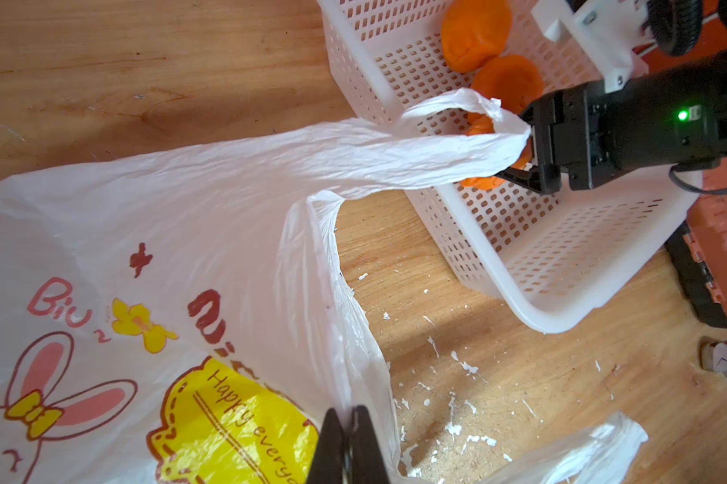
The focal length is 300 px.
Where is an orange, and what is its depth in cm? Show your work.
Location: (478, 20)
Edge pixels: (441, 36), (508, 36)
Size in the image = 508 - 441 = 67 px
Real size ~ 7.0 cm
Distance = focal length * real size / size in the image = 300 * 7.0 / 67 = 31.3 cm
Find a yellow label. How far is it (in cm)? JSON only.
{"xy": [234, 441], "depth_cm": 19.2}
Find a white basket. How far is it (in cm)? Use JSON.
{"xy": [548, 253], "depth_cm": 29.4}
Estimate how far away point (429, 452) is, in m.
0.272
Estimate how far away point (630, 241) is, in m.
0.244
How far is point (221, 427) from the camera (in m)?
0.192
